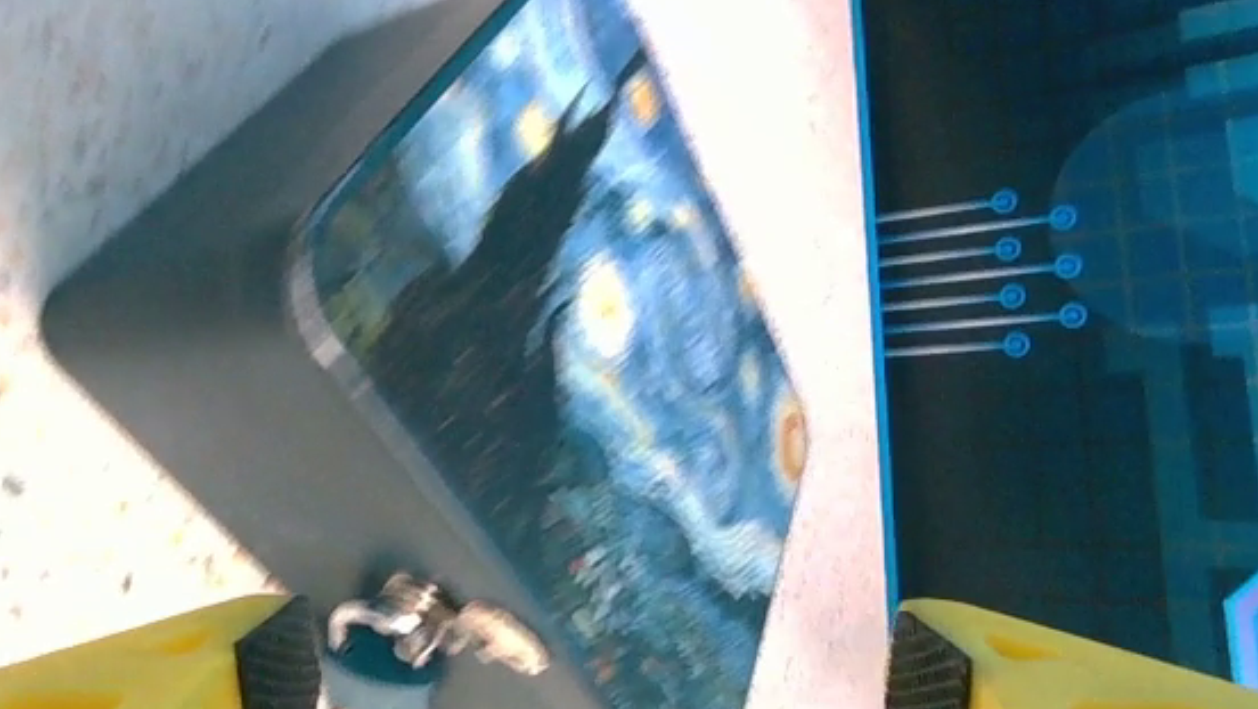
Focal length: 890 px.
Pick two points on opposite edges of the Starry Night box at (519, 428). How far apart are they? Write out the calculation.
True size: about 13.5 cm
Edge pixels: (320, 603), (730, 244)
Size in pixels = sqrt((730 - 320)^2 + (603 - 244)^2) = 545 px
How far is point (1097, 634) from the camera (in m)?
0.61
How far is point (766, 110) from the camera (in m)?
0.51
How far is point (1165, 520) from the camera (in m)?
0.60
